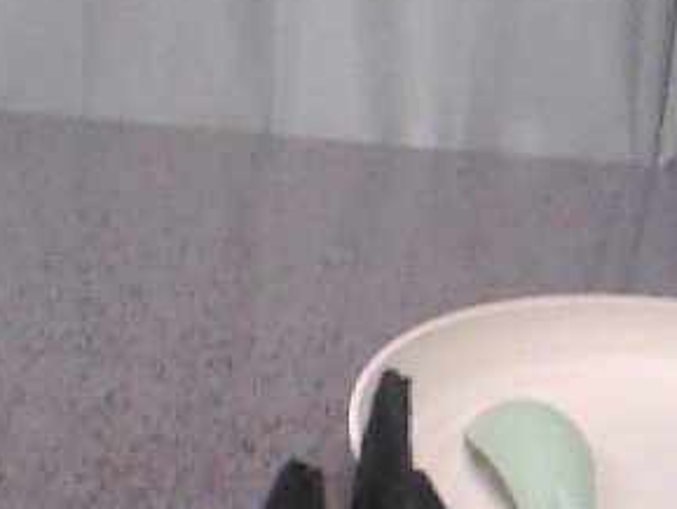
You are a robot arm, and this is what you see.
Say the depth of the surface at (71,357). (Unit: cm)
40.3

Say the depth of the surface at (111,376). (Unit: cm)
39.1

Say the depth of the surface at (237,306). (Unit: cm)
46.6

